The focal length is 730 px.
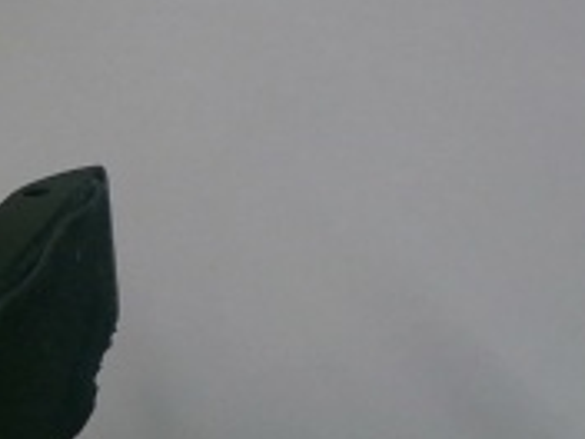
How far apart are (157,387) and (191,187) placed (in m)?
0.060

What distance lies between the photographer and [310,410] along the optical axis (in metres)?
0.164

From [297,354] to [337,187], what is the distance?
0.191ft

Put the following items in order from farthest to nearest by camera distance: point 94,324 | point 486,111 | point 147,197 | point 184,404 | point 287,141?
point 486,111, point 287,141, point 147,197, point 184,404, point 94,324

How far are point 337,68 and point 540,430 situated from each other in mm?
138

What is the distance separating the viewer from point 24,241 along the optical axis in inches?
2.99

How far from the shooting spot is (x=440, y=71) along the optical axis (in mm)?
266

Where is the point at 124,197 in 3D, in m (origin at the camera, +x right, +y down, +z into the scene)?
(-0.044, -0.006, 0.193)

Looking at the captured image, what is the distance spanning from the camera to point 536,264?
0.687 feet

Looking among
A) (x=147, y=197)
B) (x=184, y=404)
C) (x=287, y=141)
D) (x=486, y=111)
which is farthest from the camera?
(x=486, y=111)

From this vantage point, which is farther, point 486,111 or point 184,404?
point 486,111

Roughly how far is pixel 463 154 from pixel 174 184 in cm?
9.6

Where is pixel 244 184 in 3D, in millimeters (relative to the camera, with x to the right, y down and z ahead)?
(-13, -10, 206)

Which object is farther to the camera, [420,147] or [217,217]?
[420,147]

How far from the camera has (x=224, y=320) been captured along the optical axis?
0.175 m

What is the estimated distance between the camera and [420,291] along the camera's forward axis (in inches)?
7.61

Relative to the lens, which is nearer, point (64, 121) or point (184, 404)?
point (184, 404)

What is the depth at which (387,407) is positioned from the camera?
0.553ft

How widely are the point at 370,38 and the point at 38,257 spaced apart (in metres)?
0.217

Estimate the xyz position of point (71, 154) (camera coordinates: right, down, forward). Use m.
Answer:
(-0.060, -0.018, 0.199)

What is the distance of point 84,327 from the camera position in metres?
0.086

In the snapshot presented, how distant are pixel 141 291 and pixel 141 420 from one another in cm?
3.2

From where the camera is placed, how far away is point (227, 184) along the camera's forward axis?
205 millimetres
